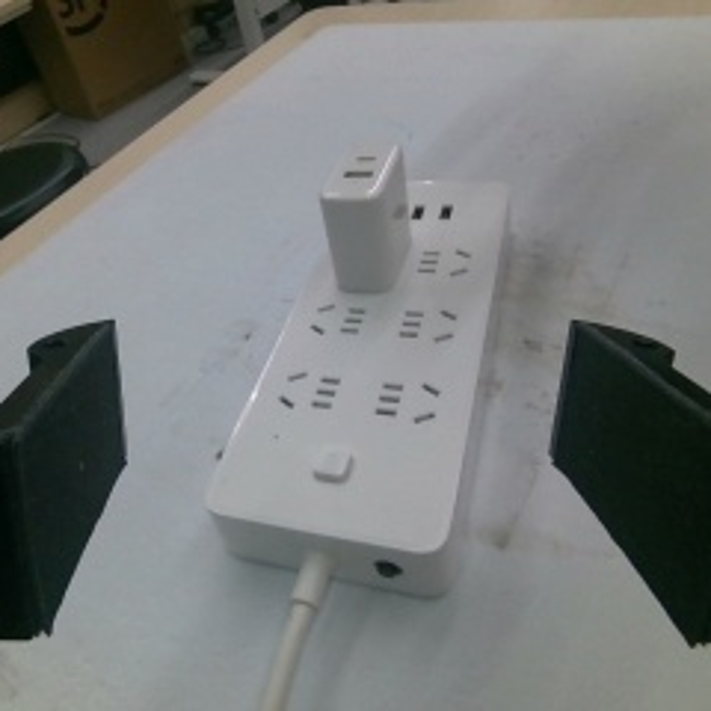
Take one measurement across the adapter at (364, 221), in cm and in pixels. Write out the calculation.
Physical span: about 5.9 cm
Edges: (364, 155), (364, 291)
Span in pixels = 291 - 155 = 136 px
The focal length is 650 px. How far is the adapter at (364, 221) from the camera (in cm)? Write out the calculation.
Depth = focal length * physical span / span in pixels = 650 * 5.9 / 136 = 28.2 cm
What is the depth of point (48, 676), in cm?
22.7
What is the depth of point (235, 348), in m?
0.330
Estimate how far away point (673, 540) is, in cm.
7.6
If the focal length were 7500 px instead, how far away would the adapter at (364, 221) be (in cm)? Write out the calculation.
Depth = focal length * physical span / span in pixels = 7500 * 5.9 / 136 = 325.4 cm
